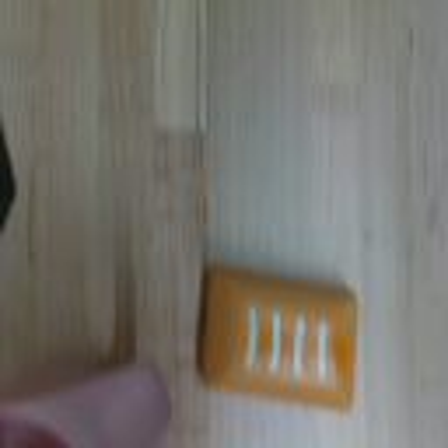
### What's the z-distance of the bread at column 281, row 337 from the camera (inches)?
9.9 inches

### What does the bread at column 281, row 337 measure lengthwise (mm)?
90 millimeters

